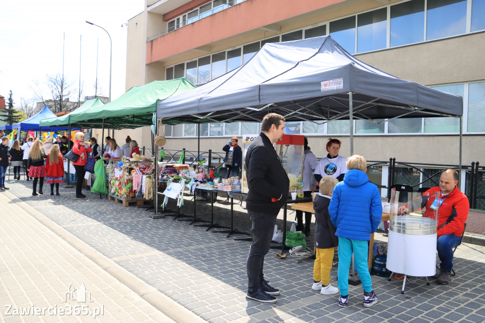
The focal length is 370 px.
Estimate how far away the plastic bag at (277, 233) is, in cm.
666.0
